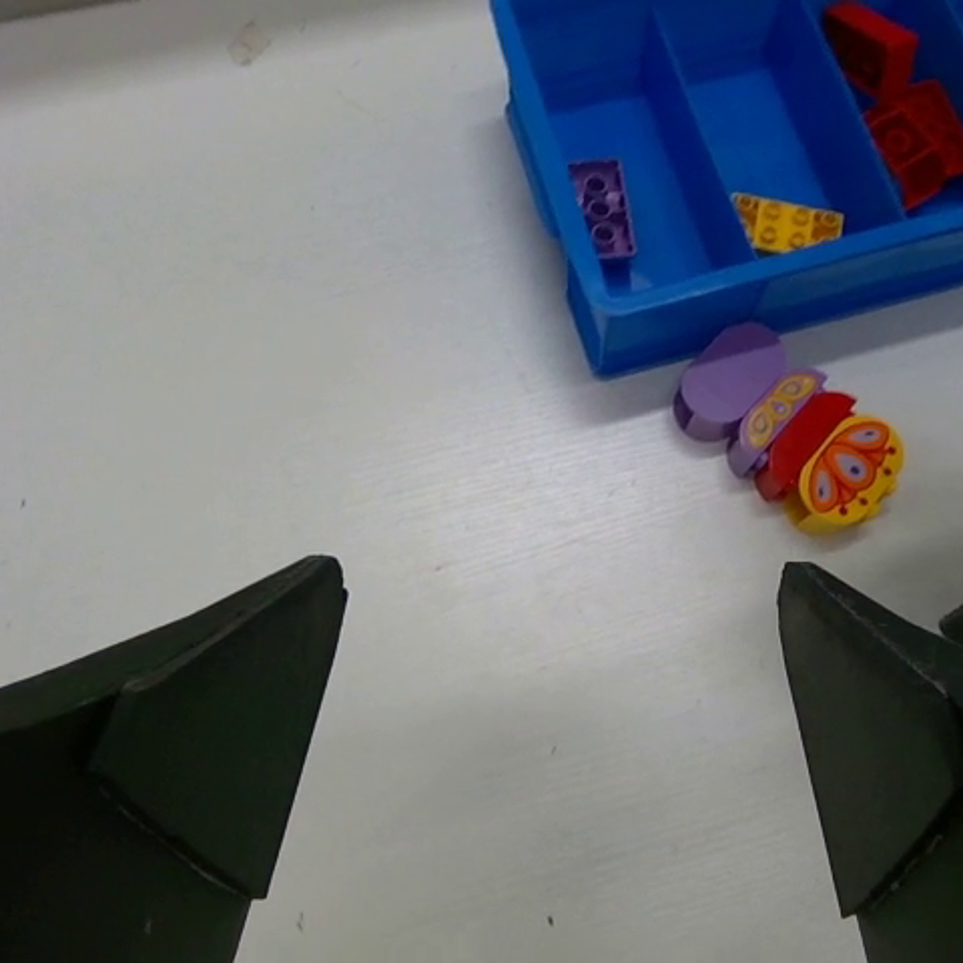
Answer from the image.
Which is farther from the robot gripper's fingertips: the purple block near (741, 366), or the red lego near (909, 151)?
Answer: red lego
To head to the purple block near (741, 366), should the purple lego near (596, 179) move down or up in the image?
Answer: down
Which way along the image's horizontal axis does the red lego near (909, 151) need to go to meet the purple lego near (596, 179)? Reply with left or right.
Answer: left
